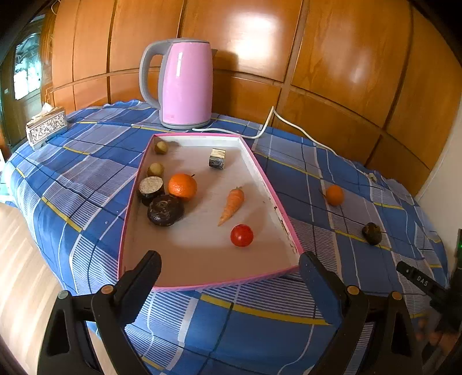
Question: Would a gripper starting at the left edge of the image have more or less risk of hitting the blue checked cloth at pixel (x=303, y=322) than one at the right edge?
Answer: less

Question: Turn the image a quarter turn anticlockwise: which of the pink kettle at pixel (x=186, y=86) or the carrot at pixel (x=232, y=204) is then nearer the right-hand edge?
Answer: the carrot

